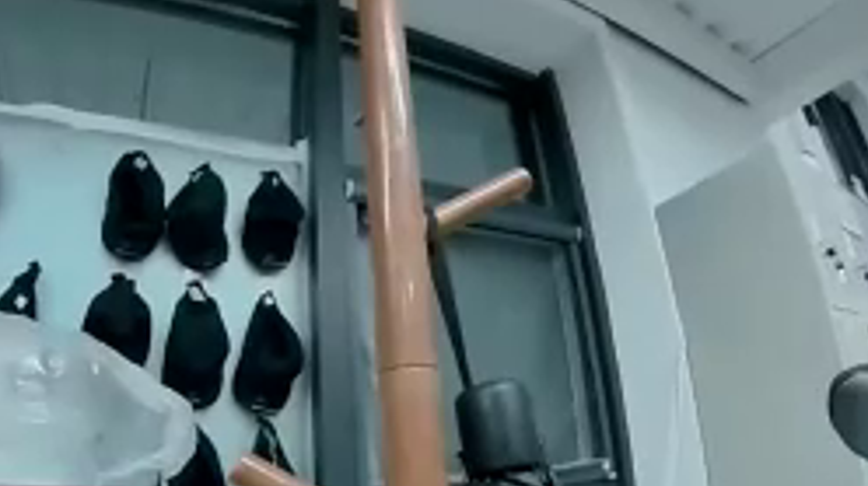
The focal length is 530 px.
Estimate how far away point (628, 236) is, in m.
1.559
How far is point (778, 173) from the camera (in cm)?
112.4
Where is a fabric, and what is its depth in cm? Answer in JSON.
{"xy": [274, 354], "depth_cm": 111.3}
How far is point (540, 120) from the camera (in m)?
1.929
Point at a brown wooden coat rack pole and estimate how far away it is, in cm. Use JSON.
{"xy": [414, 449], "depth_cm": 24.9}
